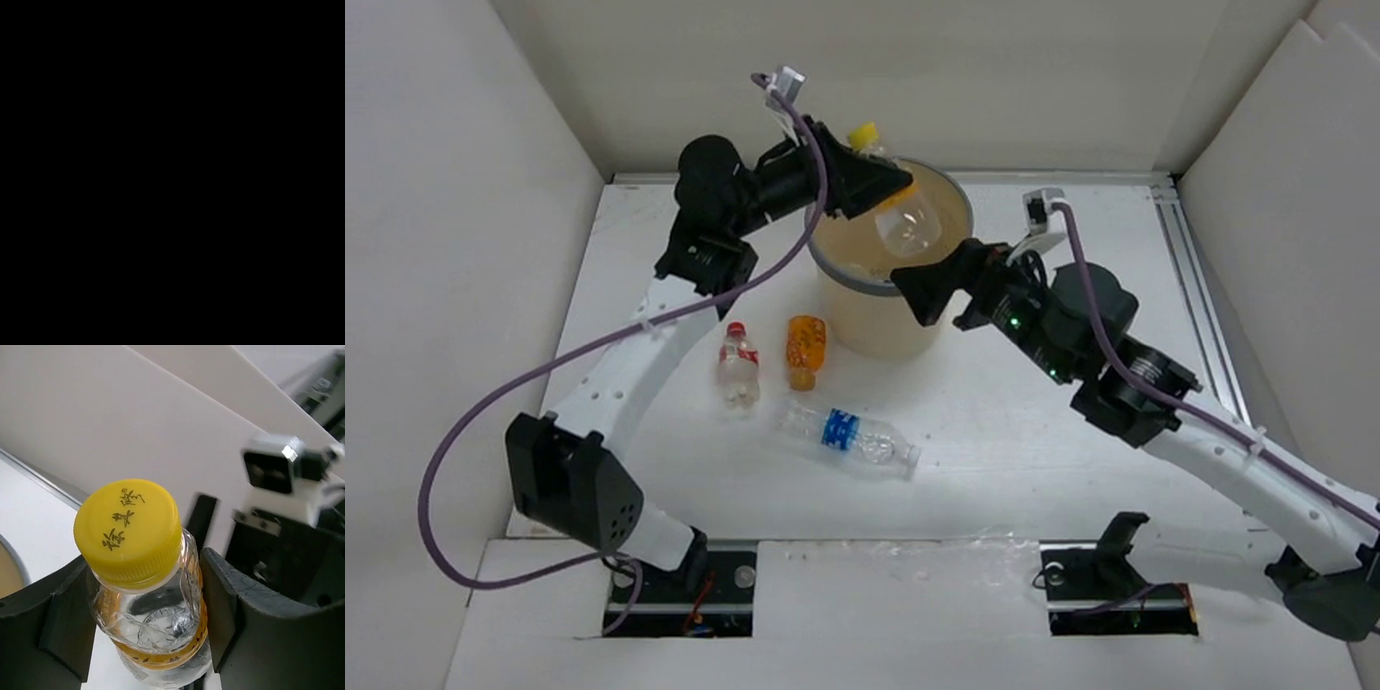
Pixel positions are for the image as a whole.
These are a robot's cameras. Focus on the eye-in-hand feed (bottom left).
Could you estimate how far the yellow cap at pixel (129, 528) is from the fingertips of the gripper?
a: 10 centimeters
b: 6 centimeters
b
